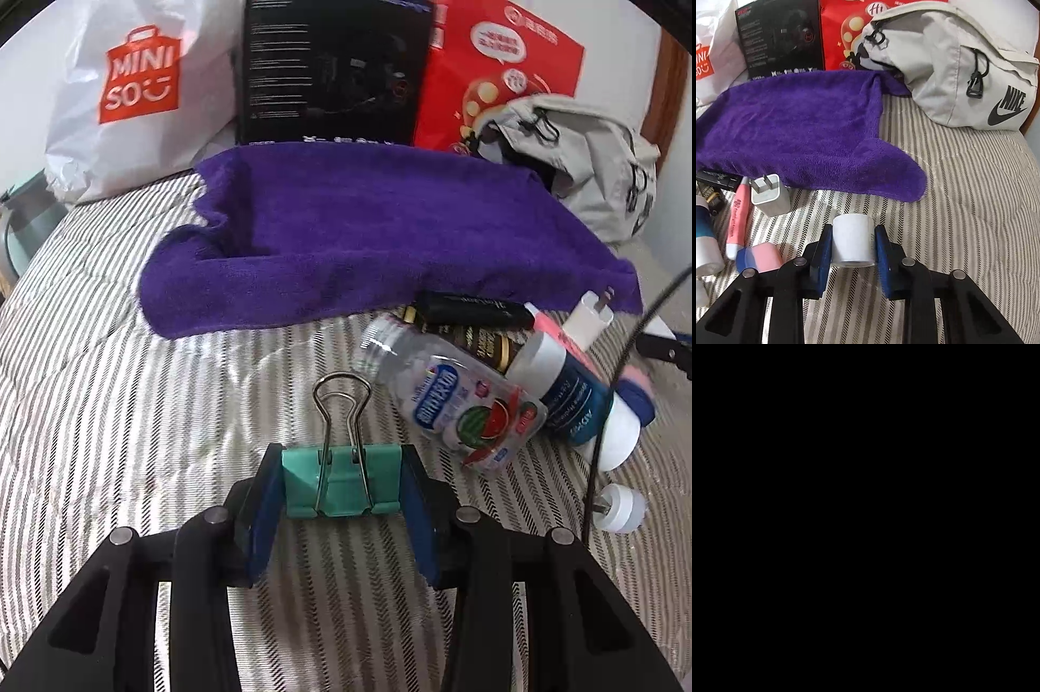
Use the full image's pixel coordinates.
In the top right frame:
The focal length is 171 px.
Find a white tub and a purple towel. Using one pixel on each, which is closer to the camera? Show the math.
White tub: at (853, 244), depth ≈ 9.5 cm
Purple towel: at (796, 131), depth ≈ 19.7 cm
Comparison: 9.5 < 19.7
Answer: white tub
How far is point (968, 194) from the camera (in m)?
0.150
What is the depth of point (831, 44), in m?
0.237
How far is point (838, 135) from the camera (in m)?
0.188
